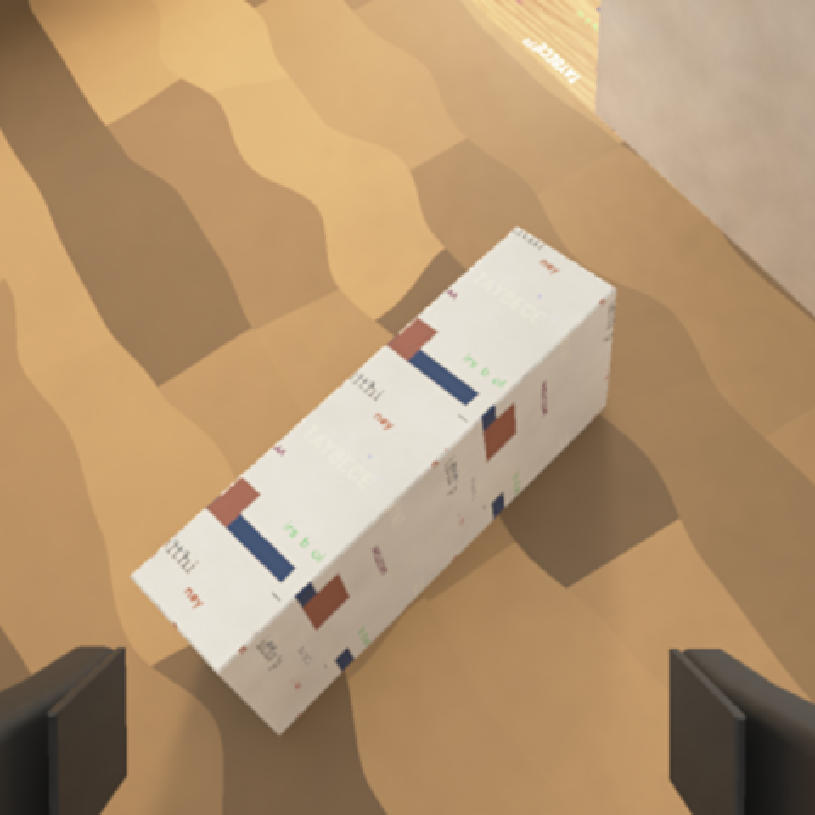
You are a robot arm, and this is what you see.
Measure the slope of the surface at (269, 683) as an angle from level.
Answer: roughly 90 deg
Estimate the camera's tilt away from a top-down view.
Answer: roughly 31 deg
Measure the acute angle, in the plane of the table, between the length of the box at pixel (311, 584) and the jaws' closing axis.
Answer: roughly 45 deg
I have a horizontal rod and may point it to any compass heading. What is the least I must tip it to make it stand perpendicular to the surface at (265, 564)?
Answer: roughly 90 deg
